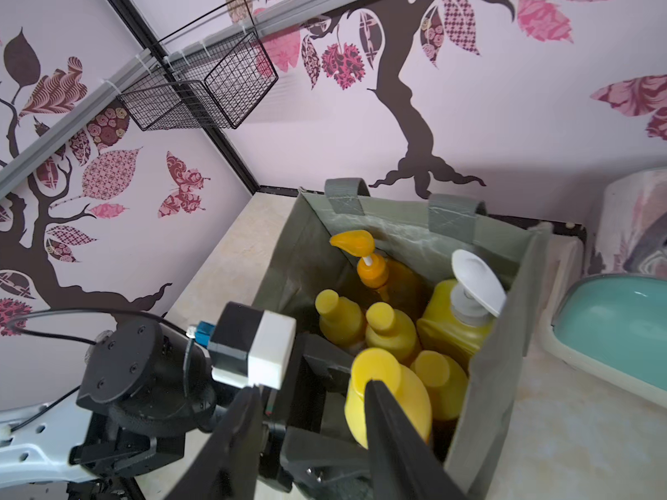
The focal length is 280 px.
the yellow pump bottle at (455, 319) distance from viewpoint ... 28.5 cm
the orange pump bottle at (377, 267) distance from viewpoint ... 34.2 cm
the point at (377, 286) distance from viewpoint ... 35.0 cm
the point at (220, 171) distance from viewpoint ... 88.0 cm
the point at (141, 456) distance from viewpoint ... 23.2 cm
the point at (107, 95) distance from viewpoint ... 58.4 cm
